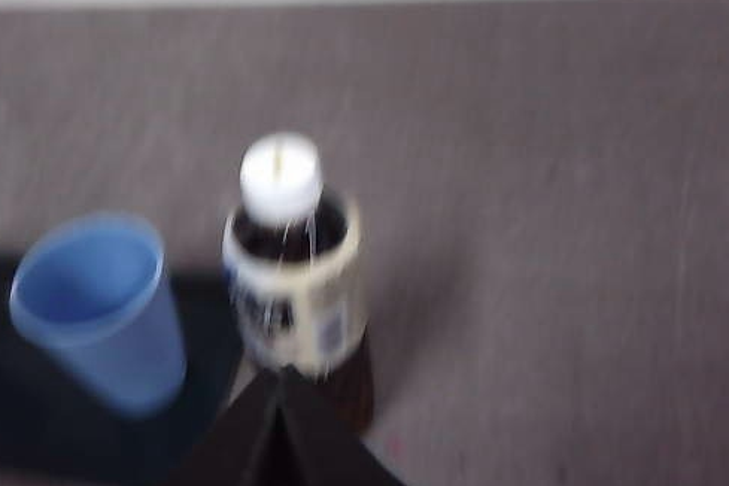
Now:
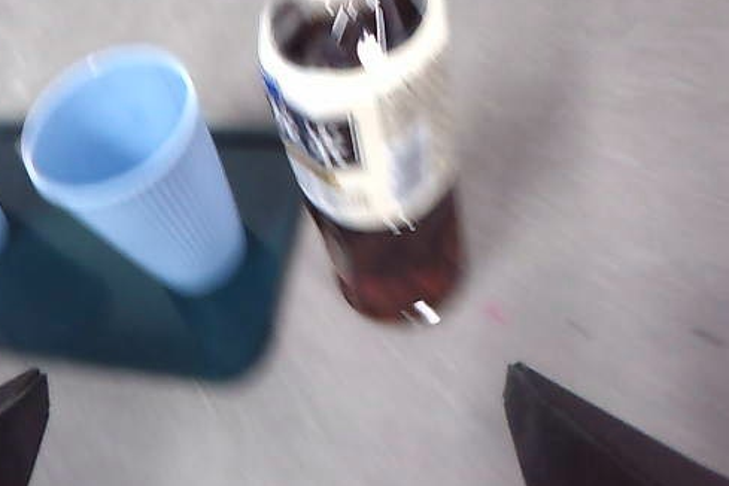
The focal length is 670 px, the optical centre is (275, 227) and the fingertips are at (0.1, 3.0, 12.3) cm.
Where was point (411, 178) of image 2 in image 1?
[328, 344]
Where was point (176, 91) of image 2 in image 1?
[147, 254]
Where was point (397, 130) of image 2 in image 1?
[321, 311]
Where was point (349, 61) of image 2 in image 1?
[290, 260]
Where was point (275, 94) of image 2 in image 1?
[234, 276]
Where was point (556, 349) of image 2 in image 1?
[442, 478]
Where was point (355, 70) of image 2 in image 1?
[294, 267]
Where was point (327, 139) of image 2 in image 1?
[269, 313]
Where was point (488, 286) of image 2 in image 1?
[390, 421]
